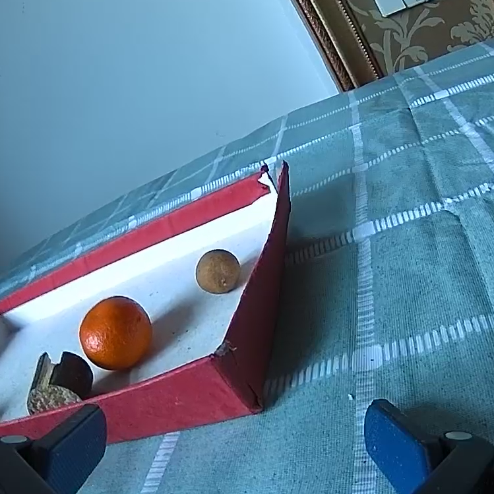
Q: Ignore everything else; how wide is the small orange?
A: 43 millimeters
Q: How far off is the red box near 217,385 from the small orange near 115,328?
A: 100 millimeters
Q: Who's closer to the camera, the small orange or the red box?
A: the red box
